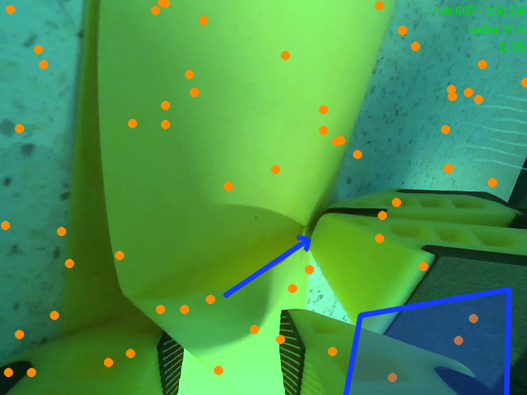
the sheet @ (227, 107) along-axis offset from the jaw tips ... 1.8 centimetres
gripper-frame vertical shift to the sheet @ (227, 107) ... 5.1 centimetres up
